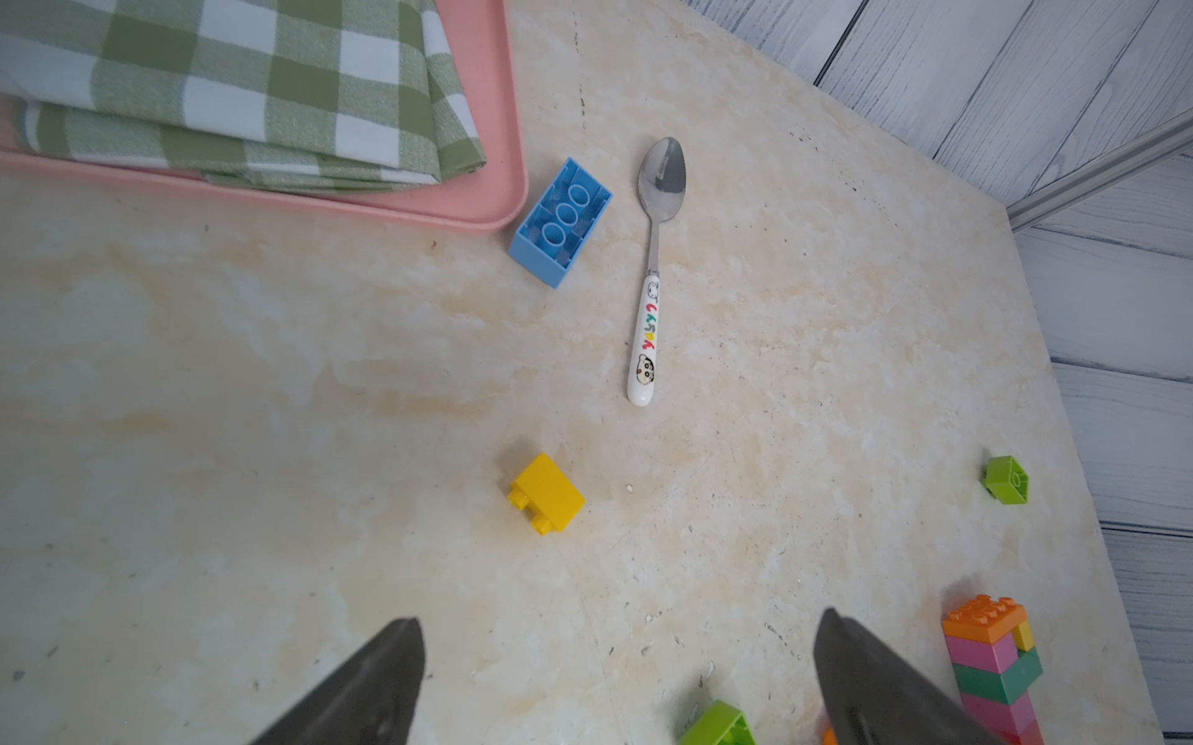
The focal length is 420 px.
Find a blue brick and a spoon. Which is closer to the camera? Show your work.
Blue brick: pixel (548, 241), depth ≈ 22.1 cm
Spoon: pixel (665, 174), depth ≈ 28.6 cm
Comparison: 22.1 < 28.6
Answer: blue brick
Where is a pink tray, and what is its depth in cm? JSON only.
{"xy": [478, 200], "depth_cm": 23.0}
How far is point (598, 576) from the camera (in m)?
0.215
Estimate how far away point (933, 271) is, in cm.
48.4
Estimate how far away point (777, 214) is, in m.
0.367
